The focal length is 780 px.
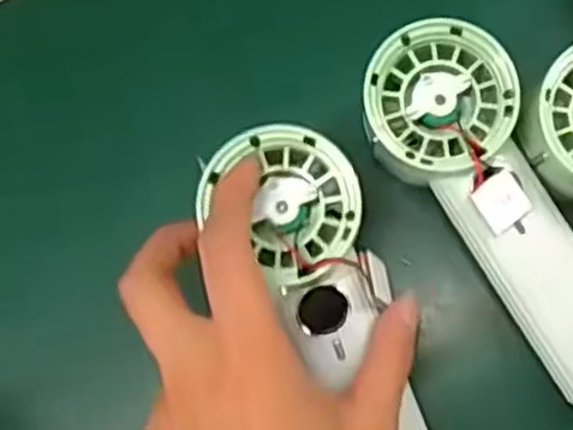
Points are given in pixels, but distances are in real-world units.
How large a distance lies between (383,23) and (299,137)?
0.28 metres

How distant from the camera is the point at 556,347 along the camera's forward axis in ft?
1.04

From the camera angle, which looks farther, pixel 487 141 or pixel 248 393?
pixel 487 141

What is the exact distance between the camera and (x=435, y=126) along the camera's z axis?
1.070 ft

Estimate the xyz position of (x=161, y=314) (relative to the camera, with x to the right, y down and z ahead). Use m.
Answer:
(-0.044, 0.035, 0.296)

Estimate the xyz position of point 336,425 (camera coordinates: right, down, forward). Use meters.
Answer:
(0.018, 0.074, 0.277)

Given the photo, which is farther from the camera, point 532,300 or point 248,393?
point 532,300

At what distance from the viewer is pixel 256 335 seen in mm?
282

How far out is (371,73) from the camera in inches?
12.48

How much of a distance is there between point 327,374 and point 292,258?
0.05 metres

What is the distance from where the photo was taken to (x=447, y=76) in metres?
0.32

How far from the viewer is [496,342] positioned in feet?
1.14

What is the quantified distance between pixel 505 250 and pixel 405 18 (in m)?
0.29

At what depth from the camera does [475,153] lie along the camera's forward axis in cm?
31.0

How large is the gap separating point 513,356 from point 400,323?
6.6cm

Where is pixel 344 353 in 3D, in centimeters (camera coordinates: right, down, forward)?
(2.4, 5.6, 32.0)

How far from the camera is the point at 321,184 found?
32.4cm

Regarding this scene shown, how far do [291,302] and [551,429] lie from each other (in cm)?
12.8

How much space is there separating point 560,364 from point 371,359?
0.08 metres

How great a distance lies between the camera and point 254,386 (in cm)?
27.7
